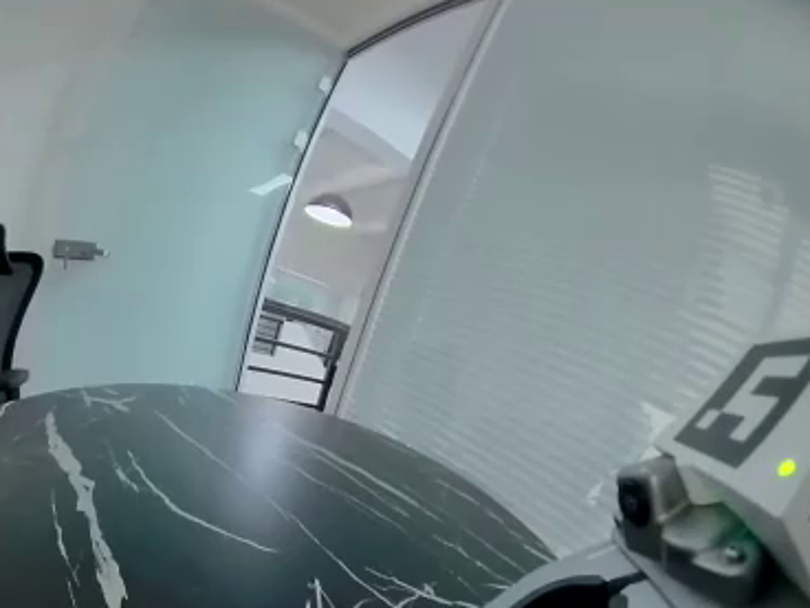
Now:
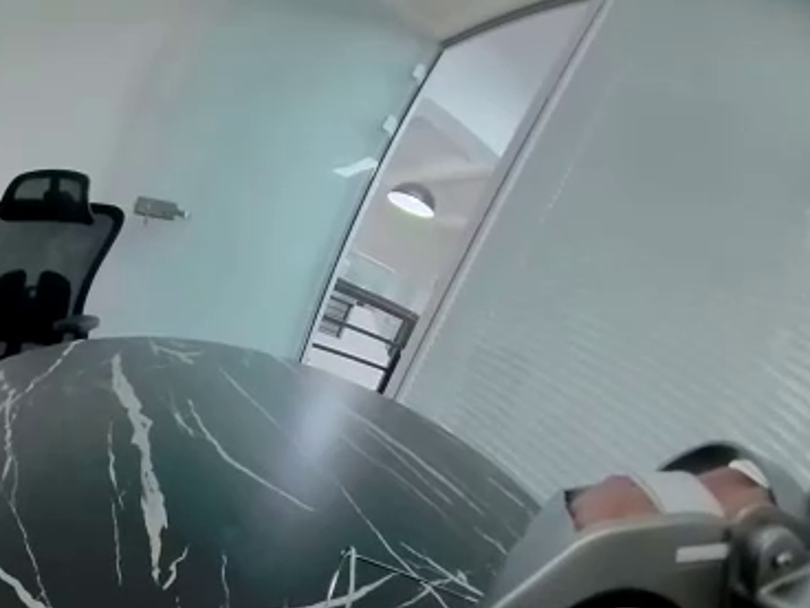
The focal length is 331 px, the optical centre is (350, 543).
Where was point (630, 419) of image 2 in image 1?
[567, 401]
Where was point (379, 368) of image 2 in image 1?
[317, 382]
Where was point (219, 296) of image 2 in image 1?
[147, 331]
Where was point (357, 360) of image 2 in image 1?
[293, 376]
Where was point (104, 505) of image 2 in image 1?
[59, 585]
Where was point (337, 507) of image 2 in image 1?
[296, 543]
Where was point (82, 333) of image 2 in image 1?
[13, 391]
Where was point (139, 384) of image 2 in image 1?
[76, 443]
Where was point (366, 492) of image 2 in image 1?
[322, 520]
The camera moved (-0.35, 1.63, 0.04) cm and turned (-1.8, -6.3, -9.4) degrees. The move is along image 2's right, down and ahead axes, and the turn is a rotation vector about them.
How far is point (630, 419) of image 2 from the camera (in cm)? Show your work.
Match in image 1: (567, 401)
Lens distortion: too large to triangulate
Depth by eye ≈ 45.6 cm
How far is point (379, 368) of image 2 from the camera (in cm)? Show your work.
Match in image 1: (317, 382)
Lens distortion: too large to triangulate
Depth by eye ≈ 215.1 cm
